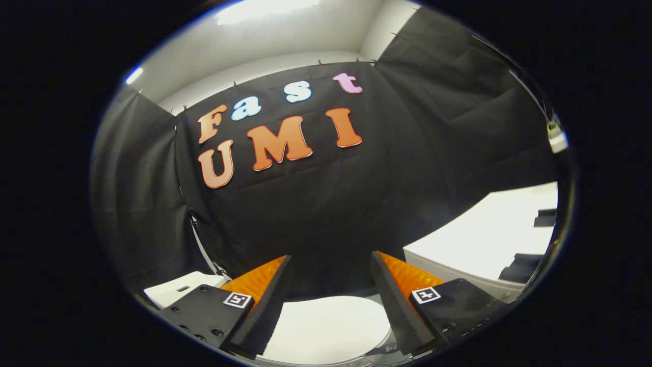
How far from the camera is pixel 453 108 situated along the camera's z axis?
0.745 meters

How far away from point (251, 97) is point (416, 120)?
1301 mm

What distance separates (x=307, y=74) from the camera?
107.5cm

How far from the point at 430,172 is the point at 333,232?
0.815 metres

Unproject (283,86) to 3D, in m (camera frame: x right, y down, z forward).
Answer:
(-0.370, -0.946, 1.053)

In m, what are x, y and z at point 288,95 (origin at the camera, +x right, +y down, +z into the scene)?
(-0.315, -0.820, 1.043)

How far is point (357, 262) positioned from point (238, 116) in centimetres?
149.0

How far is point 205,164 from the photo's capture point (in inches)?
38.48

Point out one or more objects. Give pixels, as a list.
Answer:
- white toilet lid [326,326]

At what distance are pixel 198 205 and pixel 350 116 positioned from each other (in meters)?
1.340

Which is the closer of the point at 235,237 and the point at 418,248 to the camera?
the point at 418,248

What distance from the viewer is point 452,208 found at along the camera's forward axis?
38.82 inches

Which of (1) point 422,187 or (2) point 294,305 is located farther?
(1) point 422,187

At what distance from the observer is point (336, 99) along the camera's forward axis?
1.050 meters

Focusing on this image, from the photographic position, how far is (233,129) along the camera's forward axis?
0.998m

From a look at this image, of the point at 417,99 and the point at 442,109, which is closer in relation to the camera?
the point at 442,109

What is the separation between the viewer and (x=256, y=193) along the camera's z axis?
98.0 cm

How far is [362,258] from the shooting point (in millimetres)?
1012
